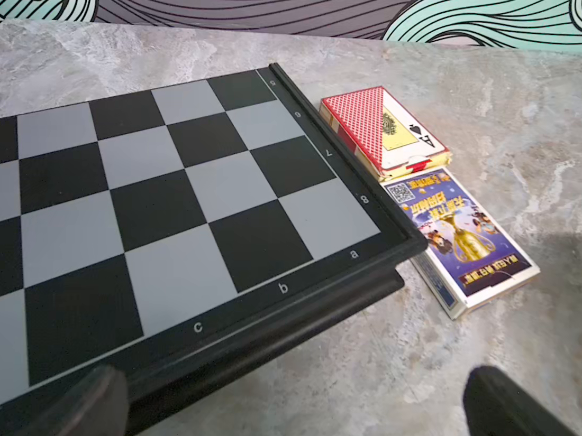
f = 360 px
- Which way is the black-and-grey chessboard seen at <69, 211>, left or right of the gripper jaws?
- left
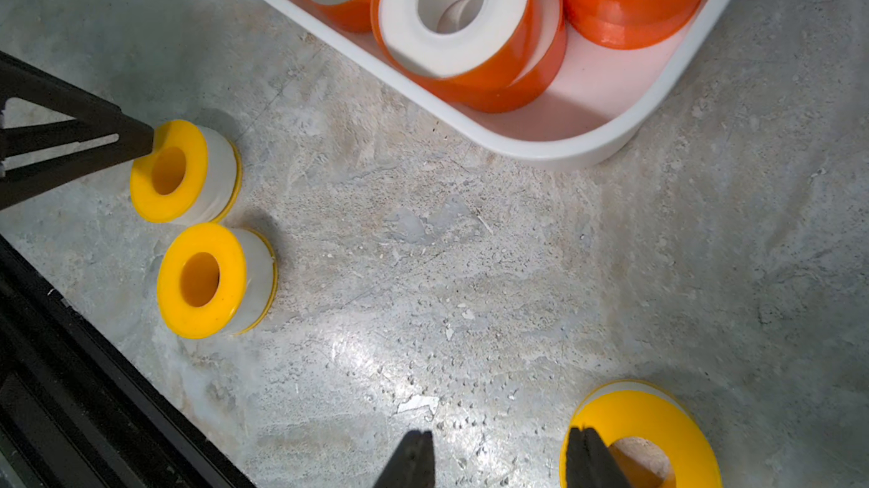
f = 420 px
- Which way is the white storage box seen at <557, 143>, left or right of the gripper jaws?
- right
